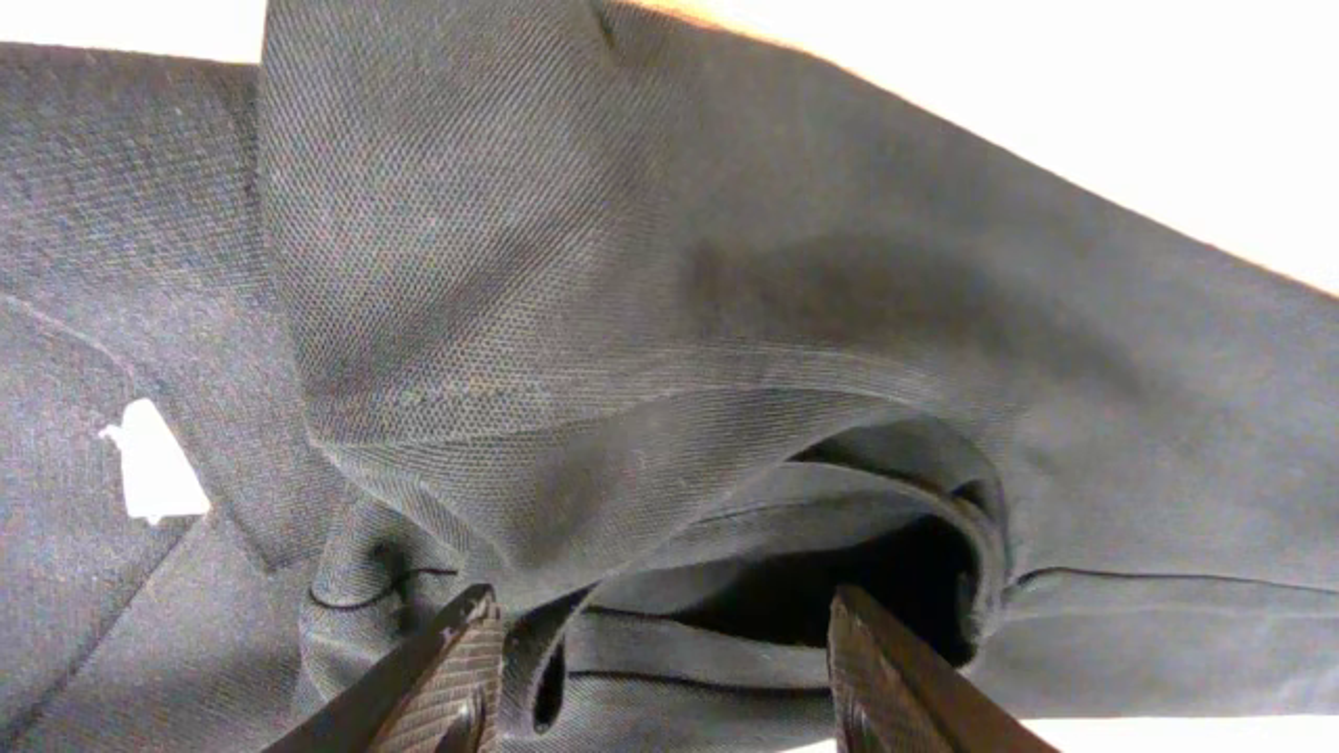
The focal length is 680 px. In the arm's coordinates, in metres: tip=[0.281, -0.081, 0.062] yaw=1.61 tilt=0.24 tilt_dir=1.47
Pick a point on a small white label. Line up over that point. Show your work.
Small white label: pixel (160, 482)
Spot straight below the gripper: (592, 370)
Offset right in the picture ≈ -0.097 m
Offset up in the picture ≈ -0.016 m
Picture right, in the arm's axes = (cos(yaw), sin(yaw)) = (cos(1.61), sin(1.61)) = (-0.039, 0.999)
Picture up, in the arm's axes = (-sin(yaw), cos(yaw)) = (-0.999, -0.039)
Move = offset right * picture right + offset up * picture up = -0.097 * (-0.039, 0.999) + (-0.016) * (-0.999, -0.039) = (0.020, -0.096) m
New position = tip + move = (0.281, -0.081) + (0.020, -0.096) = (0.301, -0.177) m
Length of the move = sqrt(0.020^2 + (-0.096)^2) = 0.098 m
Lined up before the move (within 0.02 m)? 0.098 >= 0.02, so no
